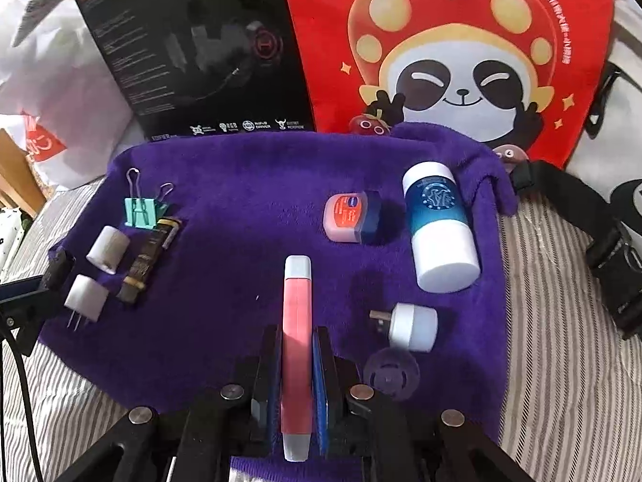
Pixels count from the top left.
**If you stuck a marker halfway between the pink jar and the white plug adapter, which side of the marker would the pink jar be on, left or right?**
right

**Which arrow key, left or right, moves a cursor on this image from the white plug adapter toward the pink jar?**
right

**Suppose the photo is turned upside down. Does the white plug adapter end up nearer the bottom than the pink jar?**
no

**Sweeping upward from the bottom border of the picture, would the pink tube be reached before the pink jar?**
yes

